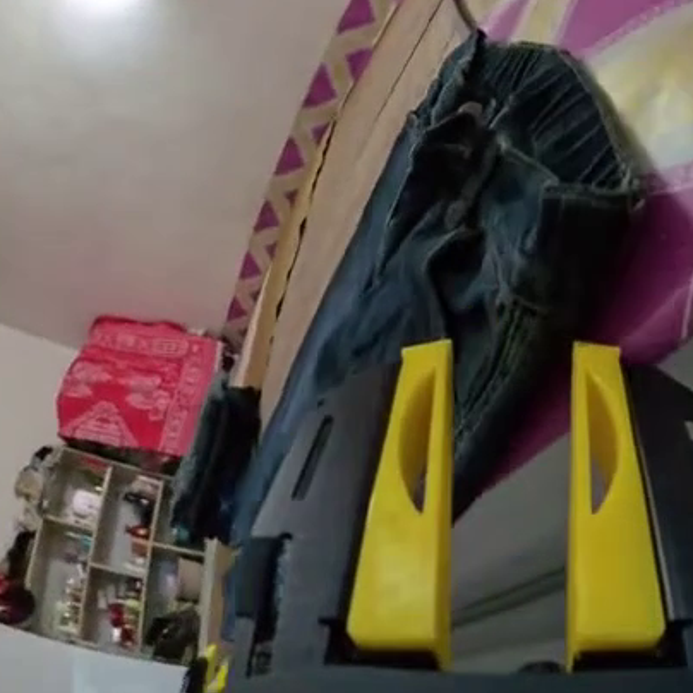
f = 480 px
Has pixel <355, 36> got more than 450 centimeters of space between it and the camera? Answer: no
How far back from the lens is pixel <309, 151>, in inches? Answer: 91.8 inches or so.
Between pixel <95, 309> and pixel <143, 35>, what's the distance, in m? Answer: Best guess: 2.018 meters.
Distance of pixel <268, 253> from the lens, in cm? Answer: It's about 285.8 centimeters away.
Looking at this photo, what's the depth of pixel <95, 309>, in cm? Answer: Pixel <95, 309> sits about 345.3 centimeters away.
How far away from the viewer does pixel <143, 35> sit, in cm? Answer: The depth is 199.9 centimeters.
